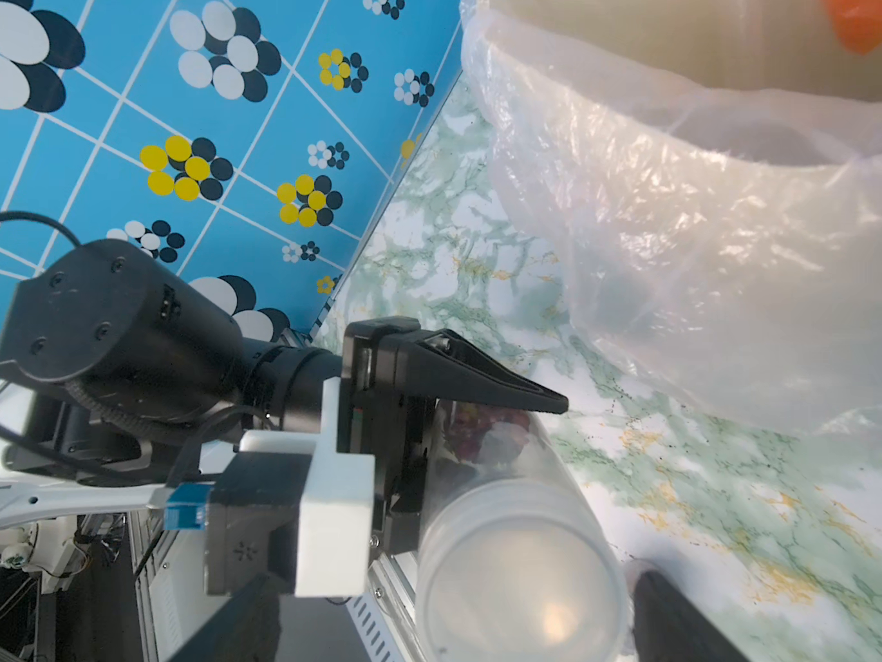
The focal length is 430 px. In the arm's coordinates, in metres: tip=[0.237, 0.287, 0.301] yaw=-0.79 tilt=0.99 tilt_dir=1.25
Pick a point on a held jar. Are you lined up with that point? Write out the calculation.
Held jar: pixel (521, 577)
Where the gripper would land if lowered vertically: (465, 594)
Offset right in the image: about 0.011 m
Offset up in the image: about 0.004 m
Image right, in the arm's axes = (cos(yaw), sin(yaw)) = (cos(-0.79), sin(-0.79)) = (0.704, -0.710)
Image up, in the arm's axes = (-sin(yaw), cos(yaw)) = (0.710, 0.704)
Move = offset right * image right + offset up * image up = 0.011 * (0.704, -0.710) + 0.004 * (0.710, 0.704) = (0.011, -0.005) m
New position = tip + move = (0.237, 0.287) + (0.011, -0.005) = (0.248, 0.282) m
Distance to move = sqrt(0.011^2 + (-0.005)^2) = 0.012 m
Lined up (within 0.02 m)? 0.012 < 0.02, so yes
